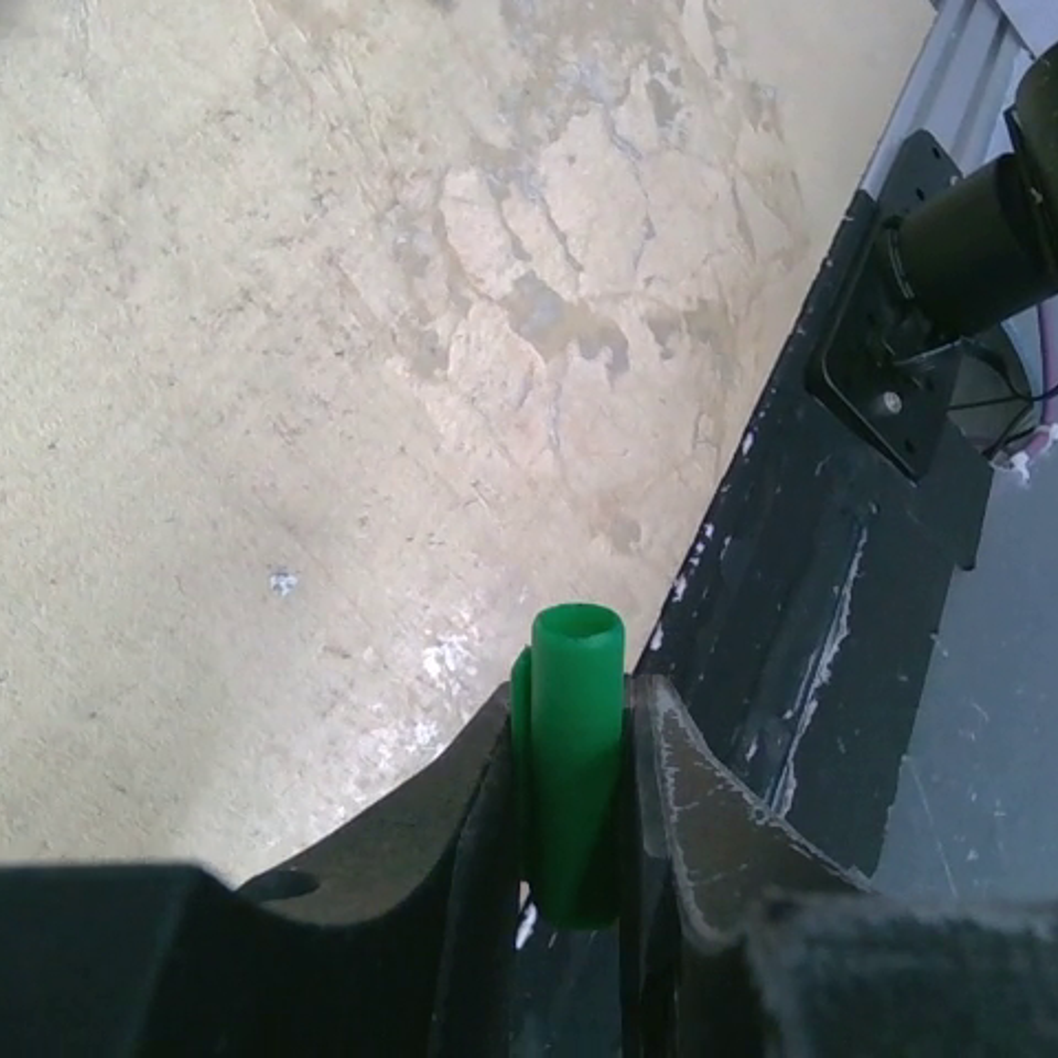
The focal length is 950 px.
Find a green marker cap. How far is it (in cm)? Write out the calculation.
Location: (574, 752)
Opposite edges: (567, 605), (573, 929)
Size in the image = sqrt((573 - 567)**2 + (929 - 605)**2) = 324 px
Actual size ~ 4.1 cm
Distance = focal length * actual size / size in the image = 950 * 4.1 / 324 = 12.0 cm
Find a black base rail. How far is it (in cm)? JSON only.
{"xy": [840, 620], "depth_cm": 34.1}
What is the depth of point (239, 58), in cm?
25.8
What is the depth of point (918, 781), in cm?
34.4
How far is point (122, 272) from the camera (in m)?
0.223
